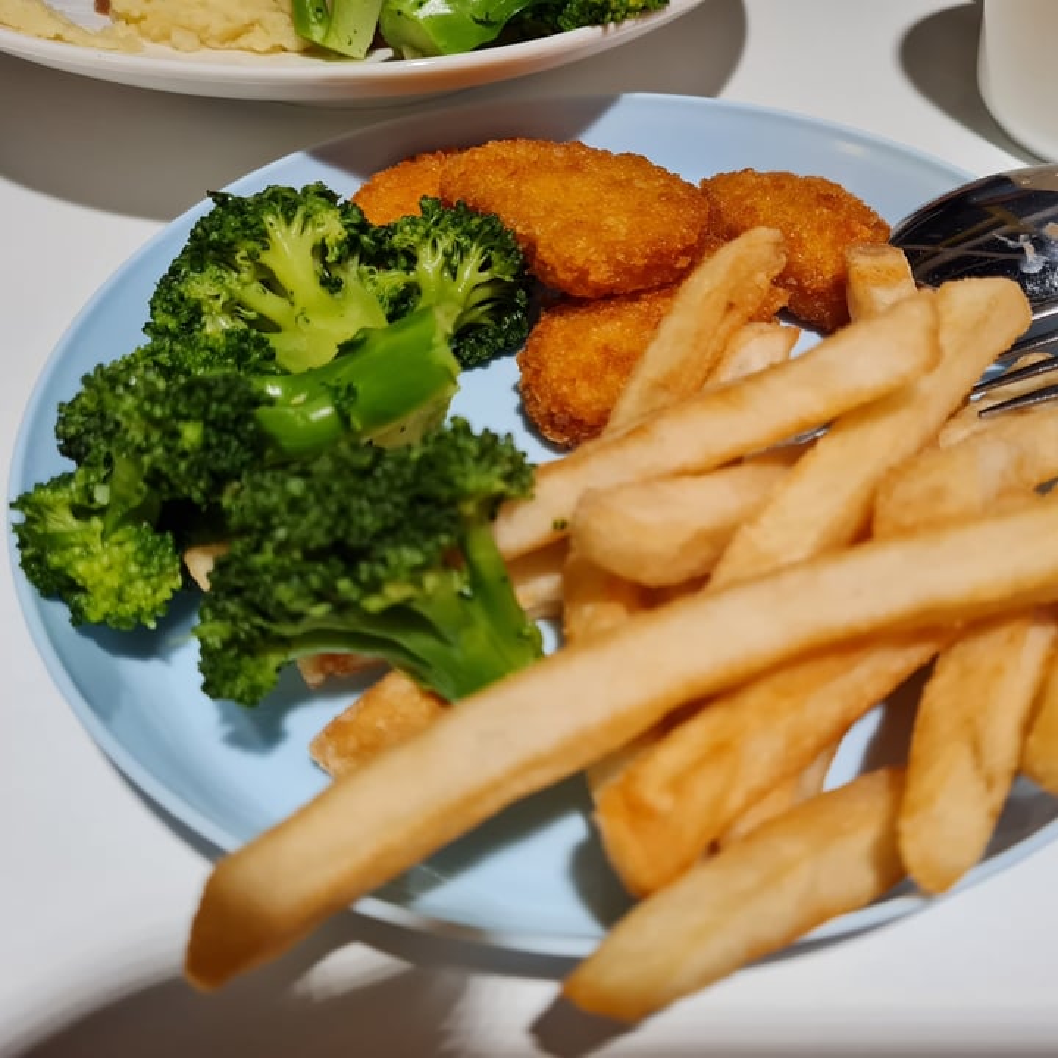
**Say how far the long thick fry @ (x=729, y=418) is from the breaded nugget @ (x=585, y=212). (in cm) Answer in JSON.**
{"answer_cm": 8.3}

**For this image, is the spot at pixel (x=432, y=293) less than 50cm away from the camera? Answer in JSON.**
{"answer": true}

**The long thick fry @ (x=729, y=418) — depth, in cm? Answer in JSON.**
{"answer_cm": 24.1}

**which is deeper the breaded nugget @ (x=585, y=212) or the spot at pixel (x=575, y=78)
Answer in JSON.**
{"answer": "spot at pixel (x=575, y=78)"}

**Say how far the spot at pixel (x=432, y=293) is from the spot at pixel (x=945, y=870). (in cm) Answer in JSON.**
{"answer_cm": 14.5}

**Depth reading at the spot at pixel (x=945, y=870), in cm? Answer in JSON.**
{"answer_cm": 21.7}

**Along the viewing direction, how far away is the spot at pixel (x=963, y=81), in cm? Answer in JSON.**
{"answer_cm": 38.7}

